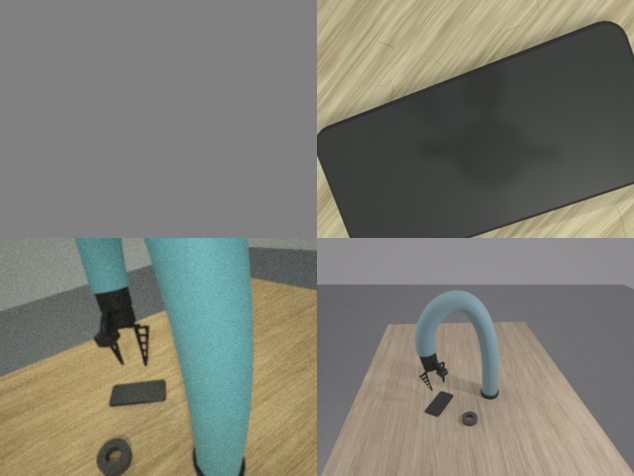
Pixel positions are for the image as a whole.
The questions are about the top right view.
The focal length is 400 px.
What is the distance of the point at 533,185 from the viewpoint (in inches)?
7.23

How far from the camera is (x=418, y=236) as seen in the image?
0.612 ft

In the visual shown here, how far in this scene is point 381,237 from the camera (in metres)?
0.19

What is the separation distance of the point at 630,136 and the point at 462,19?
0.302 feet

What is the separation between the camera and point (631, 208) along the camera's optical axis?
0.631 ft

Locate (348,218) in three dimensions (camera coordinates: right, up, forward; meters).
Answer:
(-0.061, -0.048, 0.186)

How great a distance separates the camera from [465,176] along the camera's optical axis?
18.4cm

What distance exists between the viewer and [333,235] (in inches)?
7.70

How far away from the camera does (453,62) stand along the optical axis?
0.19 meters

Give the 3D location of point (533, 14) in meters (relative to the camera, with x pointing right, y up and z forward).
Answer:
(0.026, 0.048, 0.186)

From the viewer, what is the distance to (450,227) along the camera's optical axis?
18.6 centimetres
